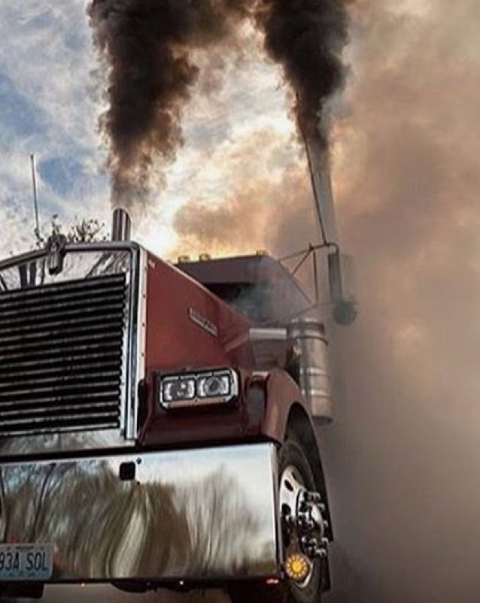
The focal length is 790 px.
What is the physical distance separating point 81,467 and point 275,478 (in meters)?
1.19

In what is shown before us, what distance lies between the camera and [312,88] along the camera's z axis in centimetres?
1465

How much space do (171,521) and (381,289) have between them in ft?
25.8

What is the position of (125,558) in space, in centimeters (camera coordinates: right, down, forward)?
(-65, 146, 440)

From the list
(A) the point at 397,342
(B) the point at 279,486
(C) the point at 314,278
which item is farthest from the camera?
(A) the point at 397,342

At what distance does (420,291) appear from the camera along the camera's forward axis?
453 inches

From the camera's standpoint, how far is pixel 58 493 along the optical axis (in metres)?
4.66

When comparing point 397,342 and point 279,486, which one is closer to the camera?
point 279,486

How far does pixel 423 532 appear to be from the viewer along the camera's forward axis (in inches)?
297

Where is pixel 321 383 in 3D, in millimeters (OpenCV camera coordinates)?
(708, 724, 6942)

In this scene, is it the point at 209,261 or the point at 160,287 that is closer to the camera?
the point at 160,287

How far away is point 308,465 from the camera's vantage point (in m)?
5.49

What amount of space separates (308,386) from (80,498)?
2.77 metres

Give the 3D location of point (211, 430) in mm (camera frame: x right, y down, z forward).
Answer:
(-173, 765, 4638)

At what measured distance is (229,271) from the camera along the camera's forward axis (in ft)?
25.8

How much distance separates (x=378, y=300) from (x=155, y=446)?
719 cm

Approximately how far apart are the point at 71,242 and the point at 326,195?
8.75m

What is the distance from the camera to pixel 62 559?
4.48m

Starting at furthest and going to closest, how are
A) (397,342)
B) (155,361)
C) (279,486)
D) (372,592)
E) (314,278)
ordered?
(397,342) > (314,278) > (372,592) > (155,361) > (279,486)

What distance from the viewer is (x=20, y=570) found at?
452 centimetres

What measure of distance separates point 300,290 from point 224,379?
3.75m

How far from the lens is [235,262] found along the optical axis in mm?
7928

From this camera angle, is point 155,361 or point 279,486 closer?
point 279,486
